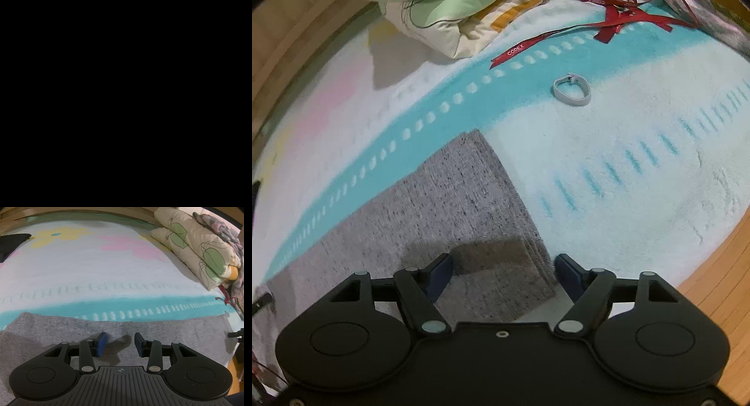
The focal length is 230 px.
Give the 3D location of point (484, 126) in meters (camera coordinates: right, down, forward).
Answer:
(-0.020, -0.079, 0.200)

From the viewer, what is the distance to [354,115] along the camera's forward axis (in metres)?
0.301

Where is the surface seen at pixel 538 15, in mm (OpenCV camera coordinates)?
(44, -277, 234)

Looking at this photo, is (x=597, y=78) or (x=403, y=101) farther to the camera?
(x=403, y=101)

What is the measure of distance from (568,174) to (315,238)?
0.326 metres

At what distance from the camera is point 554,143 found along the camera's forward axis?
0.587 feet

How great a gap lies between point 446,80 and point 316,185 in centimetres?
26.3

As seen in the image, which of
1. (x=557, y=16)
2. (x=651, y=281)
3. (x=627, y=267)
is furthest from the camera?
(x=557, y=16)

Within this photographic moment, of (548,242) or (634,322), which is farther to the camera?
(548,242)

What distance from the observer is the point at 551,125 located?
184mm

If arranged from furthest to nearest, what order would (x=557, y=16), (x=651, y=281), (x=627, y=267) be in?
(x=557, y=16) > (x=627, y=267) > (x=651, y=281)

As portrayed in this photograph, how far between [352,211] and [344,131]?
0.174m

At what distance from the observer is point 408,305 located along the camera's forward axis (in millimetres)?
69

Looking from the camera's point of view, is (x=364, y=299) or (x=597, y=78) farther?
(x=597, y=78)

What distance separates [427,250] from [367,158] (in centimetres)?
16.1

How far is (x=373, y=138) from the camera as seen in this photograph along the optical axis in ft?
0.833

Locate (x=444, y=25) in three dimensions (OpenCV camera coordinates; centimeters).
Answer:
(-7.9, -23.8, 21.6)

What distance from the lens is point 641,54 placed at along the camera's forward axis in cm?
18.0

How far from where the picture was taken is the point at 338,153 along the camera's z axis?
0.282 m

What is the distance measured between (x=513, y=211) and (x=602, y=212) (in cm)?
6.4

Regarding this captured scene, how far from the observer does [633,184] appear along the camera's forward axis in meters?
0.154

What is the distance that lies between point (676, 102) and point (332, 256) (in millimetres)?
395

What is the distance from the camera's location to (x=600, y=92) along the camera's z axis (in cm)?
18.1
